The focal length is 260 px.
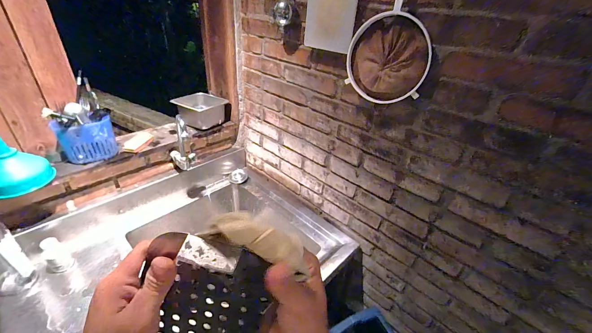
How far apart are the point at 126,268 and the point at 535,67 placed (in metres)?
0.63

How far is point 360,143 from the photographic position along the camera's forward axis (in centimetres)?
74.1

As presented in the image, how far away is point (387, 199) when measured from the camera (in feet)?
2.43

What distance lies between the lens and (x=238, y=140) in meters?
1.14

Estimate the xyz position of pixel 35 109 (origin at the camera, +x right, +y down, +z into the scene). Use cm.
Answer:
(-72.3, -15.7, 72.5)

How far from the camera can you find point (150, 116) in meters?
1.81

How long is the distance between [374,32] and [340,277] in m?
0.83

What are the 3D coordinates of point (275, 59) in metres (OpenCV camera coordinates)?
(-0.068, -0.350, 0.853)

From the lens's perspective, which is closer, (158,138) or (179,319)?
(179,319)

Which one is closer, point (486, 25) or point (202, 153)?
point (486, 25)

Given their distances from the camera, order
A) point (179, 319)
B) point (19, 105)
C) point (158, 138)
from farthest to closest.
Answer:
point (158, 138) → point (19, 105) → point (179, 319)

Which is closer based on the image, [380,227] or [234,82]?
[380,227]

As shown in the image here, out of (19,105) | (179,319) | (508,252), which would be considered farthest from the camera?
(19,105)

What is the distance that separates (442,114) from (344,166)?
32.2cm

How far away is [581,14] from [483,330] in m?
0.72

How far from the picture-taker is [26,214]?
71.1 centimetres

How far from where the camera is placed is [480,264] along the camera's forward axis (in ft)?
2.08

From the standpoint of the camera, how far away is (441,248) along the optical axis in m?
0.69

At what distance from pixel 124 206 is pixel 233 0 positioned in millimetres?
784

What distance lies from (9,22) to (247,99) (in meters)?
0.64

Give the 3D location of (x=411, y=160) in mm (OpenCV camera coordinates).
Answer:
(287, -15, 649)

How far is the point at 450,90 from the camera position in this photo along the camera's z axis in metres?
0.54

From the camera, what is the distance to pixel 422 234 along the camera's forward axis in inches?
27.88
